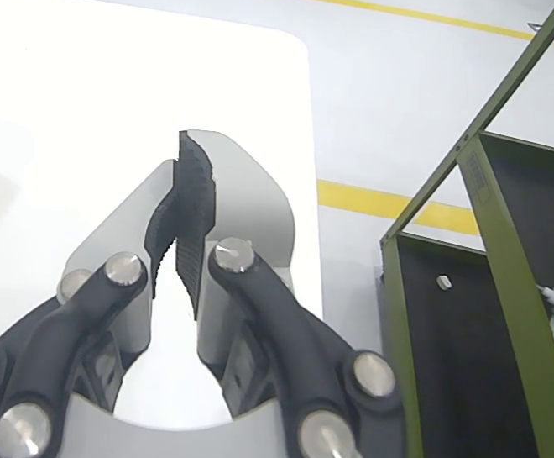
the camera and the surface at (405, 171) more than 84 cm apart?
yes

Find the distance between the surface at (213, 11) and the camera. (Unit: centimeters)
178.3 cm

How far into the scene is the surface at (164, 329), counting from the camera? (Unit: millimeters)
280 mm

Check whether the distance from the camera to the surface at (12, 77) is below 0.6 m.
yes

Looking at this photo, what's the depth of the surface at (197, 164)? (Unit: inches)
4.3 in

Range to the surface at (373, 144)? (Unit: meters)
1.445 m

